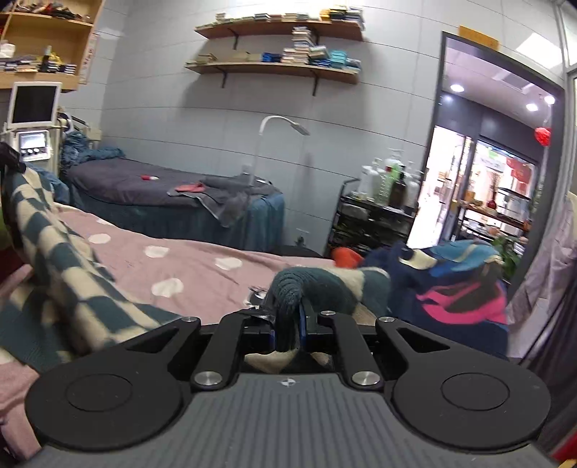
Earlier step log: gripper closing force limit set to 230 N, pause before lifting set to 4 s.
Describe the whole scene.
A black two-sided gripper is in the foreground, above a pink cover with pale spots and some dark green and cream striped fabric. Behind it are a second bed or table with dark covers, a black rack holding bottles, and a tall mirror. Two shelves with stacks of folded items are mounted on the grey tiled wall.
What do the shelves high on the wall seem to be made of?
Wood
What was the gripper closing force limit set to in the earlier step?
230 N
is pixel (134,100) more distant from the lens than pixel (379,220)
Yes
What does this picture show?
A black gripper reaches over a bed-like surface with a pink spotted cover and striped fabric, in a room with shelves, a mirror and another covered bed.
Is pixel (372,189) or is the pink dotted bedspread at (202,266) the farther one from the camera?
pixel (372,189)
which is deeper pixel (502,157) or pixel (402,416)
pixel (502,157)
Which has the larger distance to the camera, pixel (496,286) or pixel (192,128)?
pixel (192,128)
